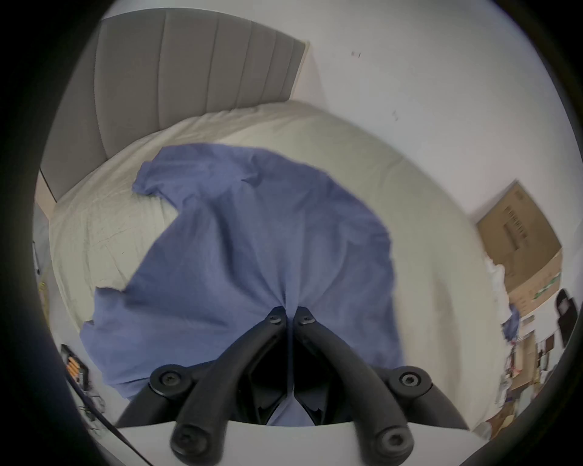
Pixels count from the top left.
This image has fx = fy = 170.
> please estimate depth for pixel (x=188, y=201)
Maybe 7.9 inches.
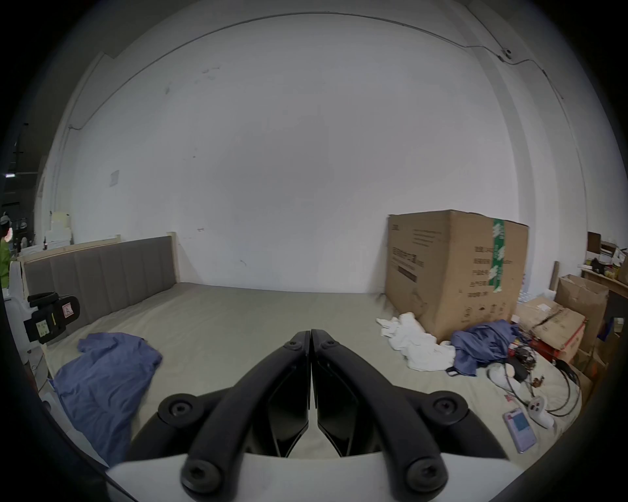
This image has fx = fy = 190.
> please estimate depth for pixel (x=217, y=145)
Maybe 41.5 inches.
